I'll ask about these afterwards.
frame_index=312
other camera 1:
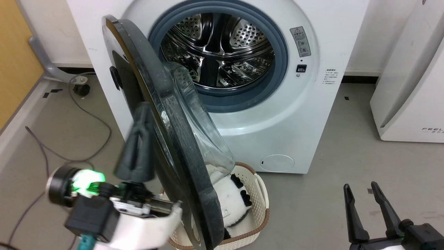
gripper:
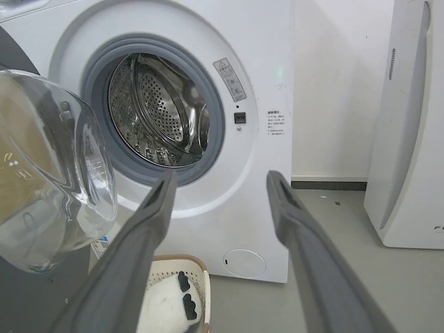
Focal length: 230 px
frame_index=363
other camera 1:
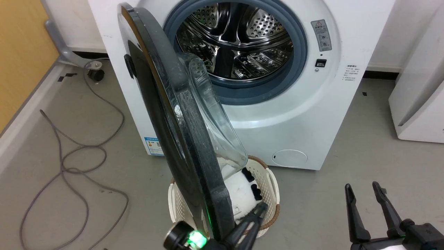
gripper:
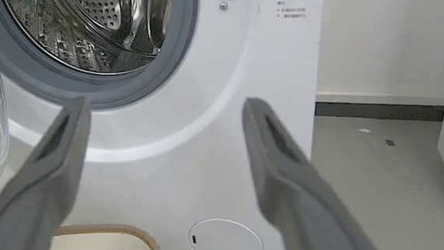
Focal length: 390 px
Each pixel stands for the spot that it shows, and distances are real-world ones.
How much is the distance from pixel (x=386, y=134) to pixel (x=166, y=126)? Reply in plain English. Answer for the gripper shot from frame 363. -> Taking depth into account, pixel (x=386, y=134) and pixel (x=166, y=126) are 667 millimeters apart.
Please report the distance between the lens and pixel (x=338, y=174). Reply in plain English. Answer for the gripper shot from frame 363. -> As far as I can tell, pixel (x=338, y=174) is 886 millimeters from the camera.
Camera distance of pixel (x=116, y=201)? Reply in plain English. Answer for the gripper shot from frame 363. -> The distance between the lens and pixel (x=116, y=201) is 602 millimeters.
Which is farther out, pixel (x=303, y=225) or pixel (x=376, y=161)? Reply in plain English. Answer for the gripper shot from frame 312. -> Depth comparison of pixel (x=303, y=225) and pixel (x=376, y=161): the farther is pixel (x=376, y=161).
